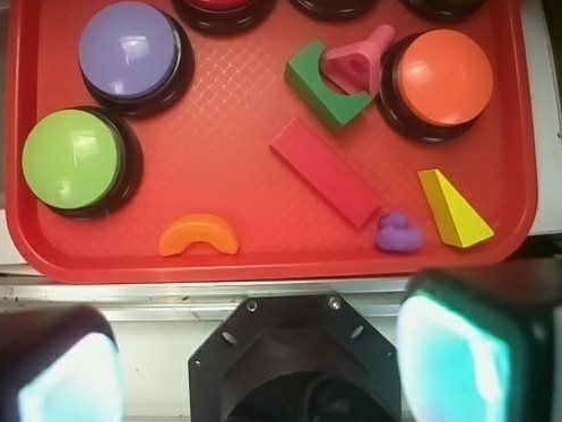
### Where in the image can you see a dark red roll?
No dark red roll in view, so I can't say.

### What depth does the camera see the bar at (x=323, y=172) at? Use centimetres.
The depth is 28.2cm.

